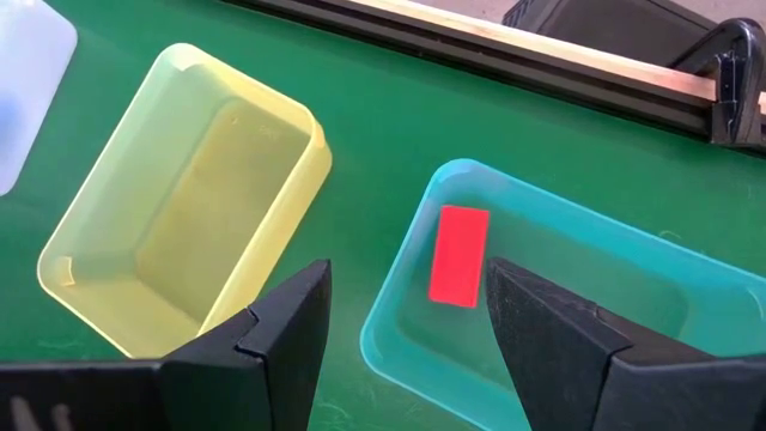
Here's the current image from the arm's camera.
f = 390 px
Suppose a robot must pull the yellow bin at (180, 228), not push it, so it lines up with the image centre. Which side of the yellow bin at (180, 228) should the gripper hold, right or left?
right

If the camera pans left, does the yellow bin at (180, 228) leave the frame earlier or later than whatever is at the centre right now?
later

